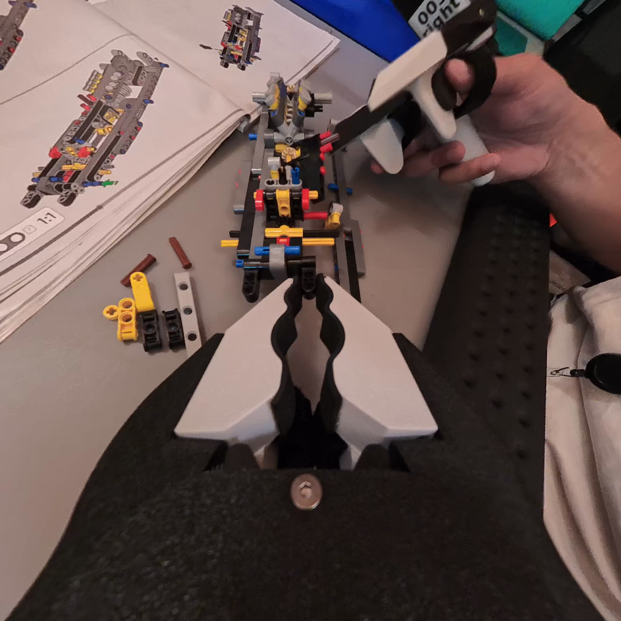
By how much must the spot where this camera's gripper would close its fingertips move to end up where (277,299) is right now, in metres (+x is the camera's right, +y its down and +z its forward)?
(-0.014, 0.010, -0.039)

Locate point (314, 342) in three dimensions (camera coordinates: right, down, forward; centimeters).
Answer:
(0.3, 2.1, 17.5)

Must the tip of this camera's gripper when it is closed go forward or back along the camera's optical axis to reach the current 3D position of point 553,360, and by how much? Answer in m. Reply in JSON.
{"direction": "forward", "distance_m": 0.098}

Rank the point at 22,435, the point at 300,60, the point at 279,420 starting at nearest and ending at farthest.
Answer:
the point at 279,420, the point at 22,435, the point at 300,60

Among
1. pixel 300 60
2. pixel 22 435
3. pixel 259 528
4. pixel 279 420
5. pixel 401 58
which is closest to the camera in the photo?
pixel 259 528

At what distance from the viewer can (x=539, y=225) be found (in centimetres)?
29.3

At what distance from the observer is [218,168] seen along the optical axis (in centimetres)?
21.0

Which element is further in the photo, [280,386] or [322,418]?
[322,418]

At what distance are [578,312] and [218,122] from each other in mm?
407

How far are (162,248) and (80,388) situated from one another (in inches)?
3.56

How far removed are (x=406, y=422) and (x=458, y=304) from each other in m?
0.172

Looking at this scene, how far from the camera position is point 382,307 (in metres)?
0.204

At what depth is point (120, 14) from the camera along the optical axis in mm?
242

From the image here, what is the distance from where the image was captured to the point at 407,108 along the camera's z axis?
22.2 cm

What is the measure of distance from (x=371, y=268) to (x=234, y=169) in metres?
0.139

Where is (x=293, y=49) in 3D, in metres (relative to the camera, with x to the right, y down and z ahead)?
(-0.021, -0.320, 0.320)

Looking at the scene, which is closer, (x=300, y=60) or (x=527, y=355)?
(x=527, y=355)

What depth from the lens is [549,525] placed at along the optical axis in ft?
0.683

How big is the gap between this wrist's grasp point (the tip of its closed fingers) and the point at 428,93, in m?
0.152

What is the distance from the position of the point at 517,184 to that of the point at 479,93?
19.1 centimetres

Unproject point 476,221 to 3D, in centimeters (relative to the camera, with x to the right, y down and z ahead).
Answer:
(17.2, -9.2, 26.9)

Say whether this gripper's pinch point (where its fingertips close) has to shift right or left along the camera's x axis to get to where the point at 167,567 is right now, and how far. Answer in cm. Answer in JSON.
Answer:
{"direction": "left", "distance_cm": 2.2}

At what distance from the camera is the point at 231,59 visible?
0.268m

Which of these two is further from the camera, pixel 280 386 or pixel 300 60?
pixel 300 60

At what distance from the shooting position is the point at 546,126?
8.33 inches

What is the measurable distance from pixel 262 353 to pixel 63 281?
0.441 feet

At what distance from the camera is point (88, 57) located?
192mm
